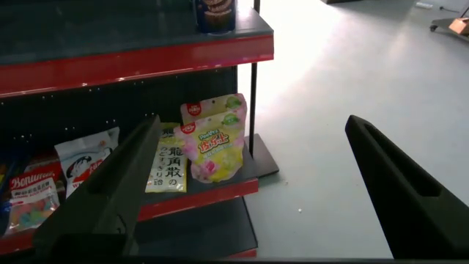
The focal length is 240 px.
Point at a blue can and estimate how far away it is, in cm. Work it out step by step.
Location: (215, 11)
Opposite edges: (196, 16), (235, 16)
Span in pixels = 235 - 196 = 39 px
Real span ≈ 6.0 cm
Distance = focal length · real span / span in pixels = 240 · 6.0 / 39 = 36.9 cm
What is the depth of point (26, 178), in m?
0.632
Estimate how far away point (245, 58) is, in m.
0.383
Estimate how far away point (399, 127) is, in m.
1.692
